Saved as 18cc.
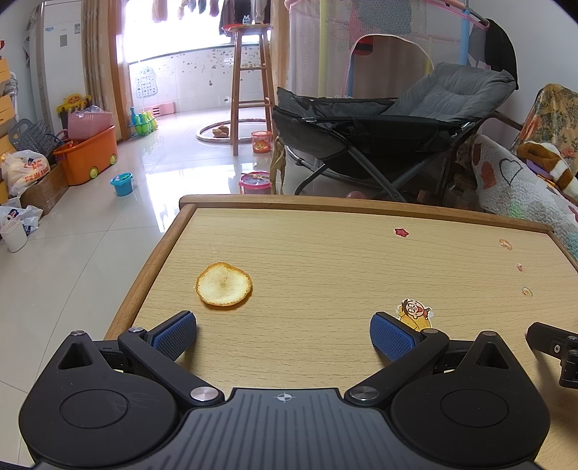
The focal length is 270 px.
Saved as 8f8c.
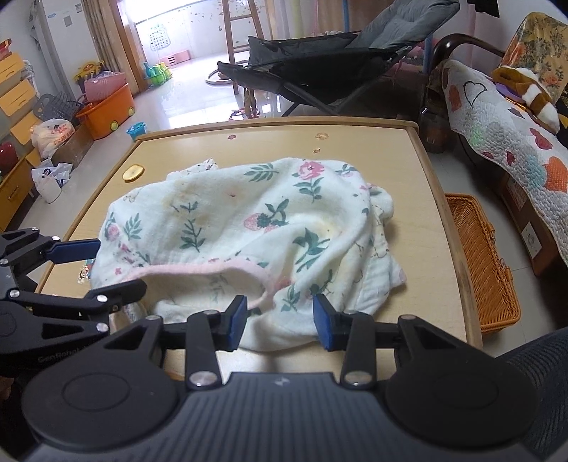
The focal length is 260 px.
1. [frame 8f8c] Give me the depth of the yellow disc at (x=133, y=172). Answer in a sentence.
In camera coordinates, the yellow disc at (x=133, y=172) has a depth of 1.2ft.
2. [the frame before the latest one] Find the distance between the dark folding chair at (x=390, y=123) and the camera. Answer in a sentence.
In camera coordinates, the dark folding chair at (x=390, y=123) has a depth of 2.0ft.
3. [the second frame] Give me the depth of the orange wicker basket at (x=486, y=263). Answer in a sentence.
The orange wicker basket at (x=486, y=263) has a depth from the camera of 1.7ft.
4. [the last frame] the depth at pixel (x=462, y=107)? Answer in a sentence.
The depth of pixel (x=462, y=107) is 2.4ft.
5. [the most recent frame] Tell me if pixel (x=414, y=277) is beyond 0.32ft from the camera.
Yes
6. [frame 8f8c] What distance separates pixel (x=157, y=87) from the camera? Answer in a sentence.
The distance between the camera and pixel (x=157, y=87) comes out to 8.0ft.
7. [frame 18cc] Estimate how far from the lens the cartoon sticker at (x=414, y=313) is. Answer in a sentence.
Along the camera's viewing axis, the cartoon sticker at (x=414, y=313) is 0.6ft out.
